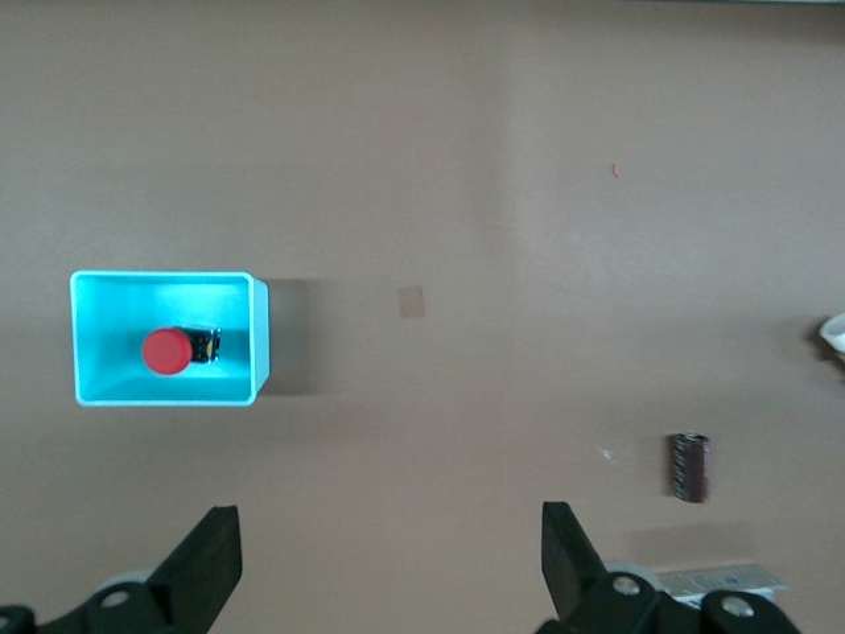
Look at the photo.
Is the width of the red button @ (165, 350) under 0.02 m?
A: Yes
B: No
B

In which horizontal direction must the red button @ (165, 350) be translated to be centred in the frame?
A: left
B: right
B

Hey, the place where the red button @ (165, 350) is: how would the cyan box @ (119, 307) have to move to get there, in the camera's left/right, up/down and forward/back?
A: left: 0.07 m / down: 0.04 m / back: 0.06 m
B: right: 0.07 m / down: 0.04 m / back: 0.06 m
C: left: 0.07 m / up: 0.04 m / back: 0.06 m
D: right: 0.07 m / up: 0.04 m / back: 0.06 m
B

